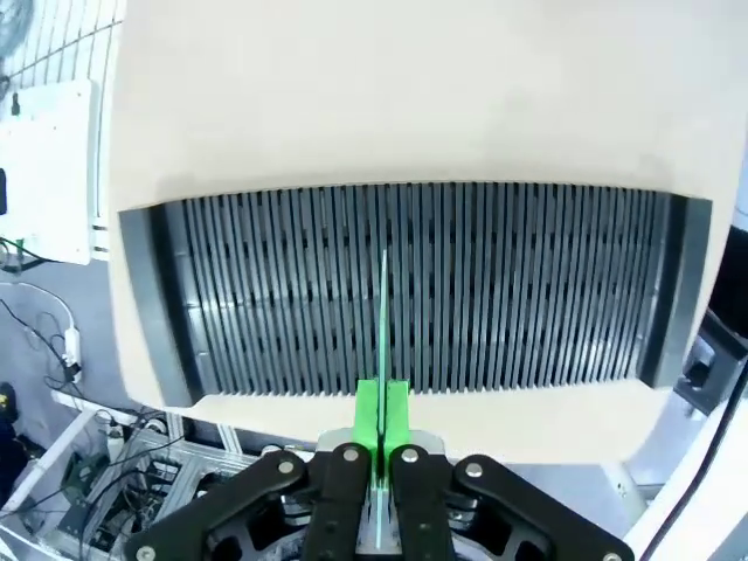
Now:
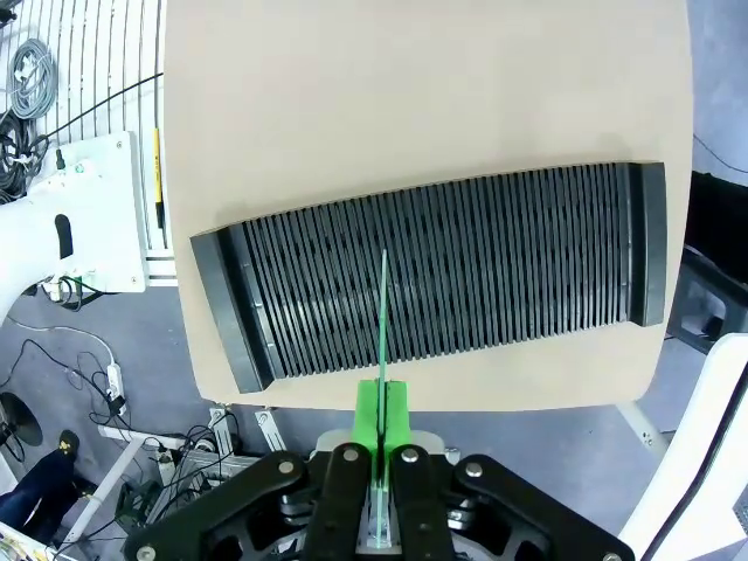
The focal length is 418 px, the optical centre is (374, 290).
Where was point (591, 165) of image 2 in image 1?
[629, 189]
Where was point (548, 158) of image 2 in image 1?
[571, 173]
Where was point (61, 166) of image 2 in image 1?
[15, 112]
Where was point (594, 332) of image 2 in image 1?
[595, 387]
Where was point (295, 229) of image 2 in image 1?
[245, 216]
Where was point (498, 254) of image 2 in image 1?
[499, 281]
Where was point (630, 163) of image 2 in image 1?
[673, 194]
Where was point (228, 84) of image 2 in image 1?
[194, 28]
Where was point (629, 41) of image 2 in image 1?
[687, 50]
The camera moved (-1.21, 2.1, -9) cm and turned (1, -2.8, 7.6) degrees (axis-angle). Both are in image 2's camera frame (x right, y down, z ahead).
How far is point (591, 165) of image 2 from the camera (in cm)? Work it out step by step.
Match in image 1: (629, 189)
Lens distortion: too large to triangulate
Estimated depth ≈ 37.0 cm
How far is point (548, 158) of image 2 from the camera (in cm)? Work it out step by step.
Match in image 1: (571, 173)
Lens distortion: too large to triangulate
Estimated depth ≈ 39.1 cm
